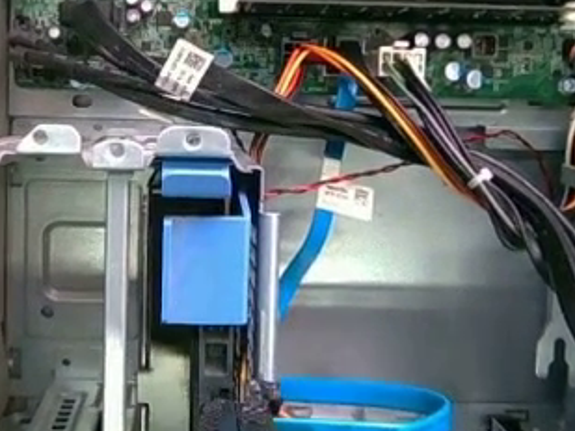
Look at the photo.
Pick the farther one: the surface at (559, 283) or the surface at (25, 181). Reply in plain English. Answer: I'd go with the surface at (25, 181).
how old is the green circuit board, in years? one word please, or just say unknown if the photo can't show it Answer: unknown
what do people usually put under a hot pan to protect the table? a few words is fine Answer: a trivet or heat mat
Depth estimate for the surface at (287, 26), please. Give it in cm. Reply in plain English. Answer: Maybe 30.6 centimeters.
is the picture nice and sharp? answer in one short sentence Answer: not really, it's a bit soft and fine details like the label text are blurry.
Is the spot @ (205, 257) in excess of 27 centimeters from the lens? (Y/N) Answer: N.
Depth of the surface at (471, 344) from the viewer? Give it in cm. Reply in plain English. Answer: That's 36.1 centimeters.
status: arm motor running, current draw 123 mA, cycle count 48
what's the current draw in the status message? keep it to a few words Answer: 123 mA
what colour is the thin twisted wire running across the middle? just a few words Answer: red and black
